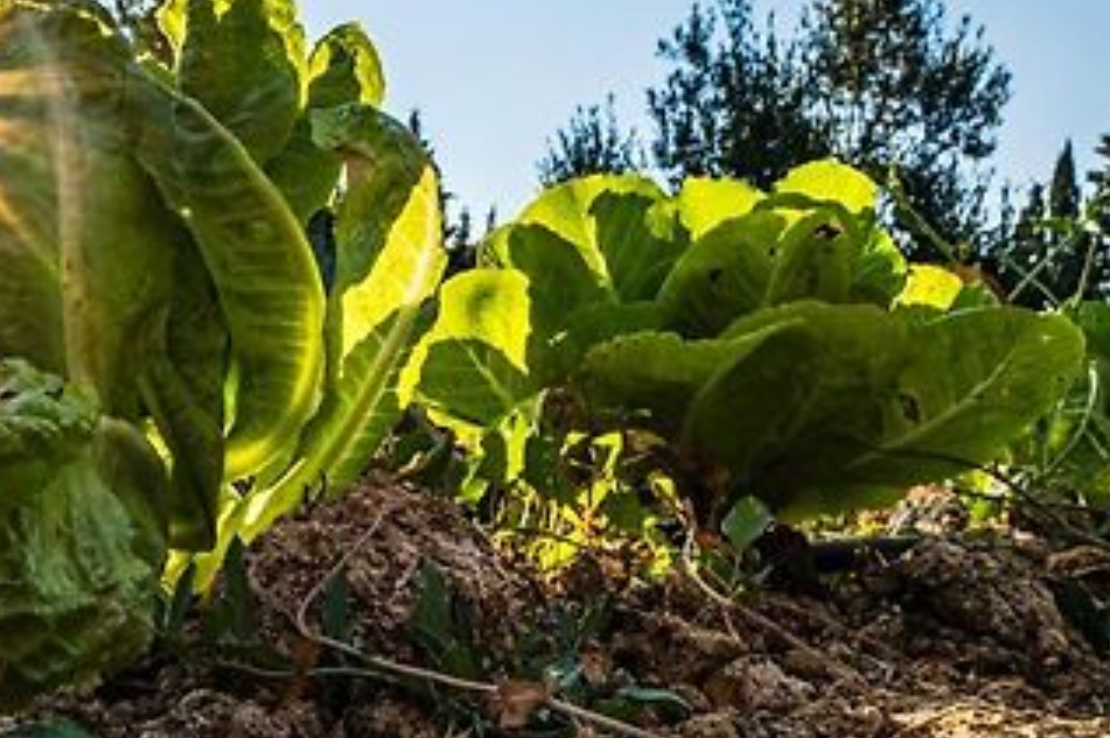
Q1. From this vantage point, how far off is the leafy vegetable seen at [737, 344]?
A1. The camera is 39.9 in from the leafy vegetable seen at [737, 344].

